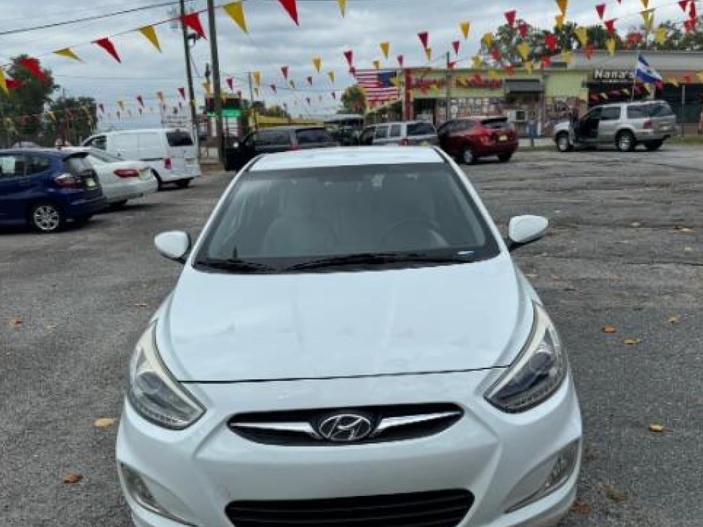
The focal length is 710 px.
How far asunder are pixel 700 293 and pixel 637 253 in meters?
2.08

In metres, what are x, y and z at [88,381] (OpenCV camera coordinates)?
(-1.85, 0.83, 5.04)

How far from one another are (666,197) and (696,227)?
3.59 meters

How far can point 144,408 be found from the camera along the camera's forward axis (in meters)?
2.62

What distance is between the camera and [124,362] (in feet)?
17.7

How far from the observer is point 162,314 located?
3172mm

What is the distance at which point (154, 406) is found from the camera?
259 centimetres

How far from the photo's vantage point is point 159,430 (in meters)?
2.51

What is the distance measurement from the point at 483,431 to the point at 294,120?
222 feet

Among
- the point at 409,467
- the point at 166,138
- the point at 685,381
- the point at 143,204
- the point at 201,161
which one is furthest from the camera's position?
the point at 201,161

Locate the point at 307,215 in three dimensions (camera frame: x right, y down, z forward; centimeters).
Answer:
(-24, -26, 396)

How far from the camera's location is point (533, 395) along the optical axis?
2.52 meters

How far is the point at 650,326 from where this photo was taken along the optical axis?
5705mm

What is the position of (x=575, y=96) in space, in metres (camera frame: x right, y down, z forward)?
(14.39, -10.71, 45.95)

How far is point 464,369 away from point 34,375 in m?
3.92

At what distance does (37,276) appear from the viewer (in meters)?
9.01

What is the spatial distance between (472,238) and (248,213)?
1.28 meters

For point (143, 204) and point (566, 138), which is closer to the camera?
point (143, 204)

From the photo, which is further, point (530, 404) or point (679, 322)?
point (679, 322)

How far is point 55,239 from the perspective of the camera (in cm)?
1215

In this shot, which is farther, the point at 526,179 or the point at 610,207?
the point at 526,179

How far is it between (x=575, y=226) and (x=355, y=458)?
9.39 meters

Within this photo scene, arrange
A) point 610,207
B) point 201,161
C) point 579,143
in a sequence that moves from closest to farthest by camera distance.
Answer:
1. point 610,207
2. point 579,143
3. point 201,161
